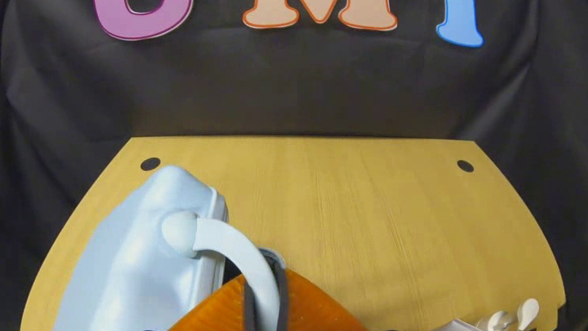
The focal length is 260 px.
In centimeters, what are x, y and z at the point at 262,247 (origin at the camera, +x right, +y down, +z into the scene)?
(-5.0, 15.4, 39.6)

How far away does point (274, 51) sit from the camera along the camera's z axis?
48.4cm

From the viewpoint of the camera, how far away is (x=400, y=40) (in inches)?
18.68

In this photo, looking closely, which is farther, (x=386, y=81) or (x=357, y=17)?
(x=386, y=81)

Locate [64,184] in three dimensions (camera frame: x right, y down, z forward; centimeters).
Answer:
(-83.8, 8.1, 64.6)

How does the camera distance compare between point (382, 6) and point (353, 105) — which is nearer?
point (382, 6)

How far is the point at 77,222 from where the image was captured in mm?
383

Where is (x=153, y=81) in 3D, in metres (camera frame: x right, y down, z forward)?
(-0.338, -0.234, 0.518)

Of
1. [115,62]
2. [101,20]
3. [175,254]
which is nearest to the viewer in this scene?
[175,254]

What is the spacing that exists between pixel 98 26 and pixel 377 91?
71.2cm

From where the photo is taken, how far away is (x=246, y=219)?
17.59 inches

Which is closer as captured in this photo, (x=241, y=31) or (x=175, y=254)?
(x=175, y=254)

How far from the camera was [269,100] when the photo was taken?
581 millimetres

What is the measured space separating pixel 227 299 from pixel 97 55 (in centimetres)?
68.3

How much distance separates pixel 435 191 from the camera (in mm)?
521

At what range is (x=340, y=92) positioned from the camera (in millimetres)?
571

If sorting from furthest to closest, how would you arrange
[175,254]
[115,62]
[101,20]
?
1. [115,62]
2. [101,20]
3. [175,254]

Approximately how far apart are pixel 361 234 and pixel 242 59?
18.31 inches

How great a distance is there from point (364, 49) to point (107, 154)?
0.81 m

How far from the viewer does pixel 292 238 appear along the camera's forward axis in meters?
0.42

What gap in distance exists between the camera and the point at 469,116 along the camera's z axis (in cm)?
61.7

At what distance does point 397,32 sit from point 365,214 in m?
0.45

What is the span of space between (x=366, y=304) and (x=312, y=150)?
42.5cm
